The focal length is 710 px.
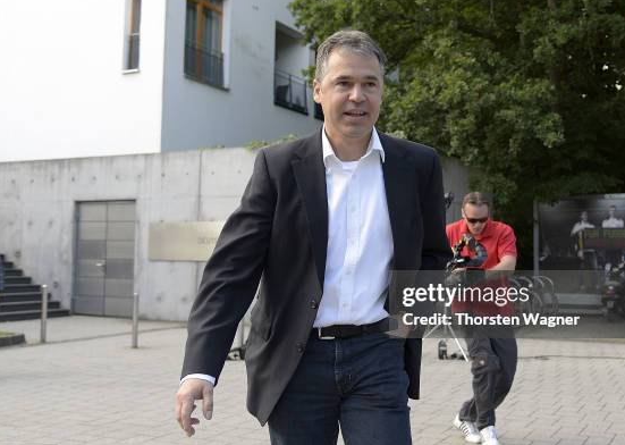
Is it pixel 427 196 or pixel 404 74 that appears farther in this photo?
pixel 404 74

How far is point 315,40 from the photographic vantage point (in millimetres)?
17764

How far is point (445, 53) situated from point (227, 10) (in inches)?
291

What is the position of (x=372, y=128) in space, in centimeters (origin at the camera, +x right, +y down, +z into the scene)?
(21, -33, 251)

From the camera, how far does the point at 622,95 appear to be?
1518 centimetres

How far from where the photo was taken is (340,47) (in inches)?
93.5

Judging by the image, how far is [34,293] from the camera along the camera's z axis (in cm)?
1589

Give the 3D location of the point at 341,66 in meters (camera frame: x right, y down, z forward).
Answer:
(0.10, -0.52, 2.35)

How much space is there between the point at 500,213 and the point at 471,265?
976 centimetres

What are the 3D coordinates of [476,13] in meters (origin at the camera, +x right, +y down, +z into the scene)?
(3.71, -4.72, 15.86)

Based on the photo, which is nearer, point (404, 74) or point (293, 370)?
point (293, 370)

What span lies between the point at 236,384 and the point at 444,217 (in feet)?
18.8

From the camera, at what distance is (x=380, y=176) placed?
249 cm

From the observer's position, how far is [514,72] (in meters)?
14.2

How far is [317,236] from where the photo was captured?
2324 mm

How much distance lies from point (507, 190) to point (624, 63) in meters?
5.28

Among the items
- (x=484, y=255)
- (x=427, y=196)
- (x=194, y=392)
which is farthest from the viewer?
(x=484, y=255)

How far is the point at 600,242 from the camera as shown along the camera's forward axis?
13.3 meters

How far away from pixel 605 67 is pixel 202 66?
9.99 meters

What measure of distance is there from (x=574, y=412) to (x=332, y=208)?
198 inches

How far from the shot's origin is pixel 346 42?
2.37m

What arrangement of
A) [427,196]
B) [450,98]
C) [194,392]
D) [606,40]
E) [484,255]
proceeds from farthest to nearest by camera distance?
1. [606,40]
2. [450,98]
3. [484,255]
4. [427,196]
5. [194,392]

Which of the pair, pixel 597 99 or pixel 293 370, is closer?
pixel 293 370
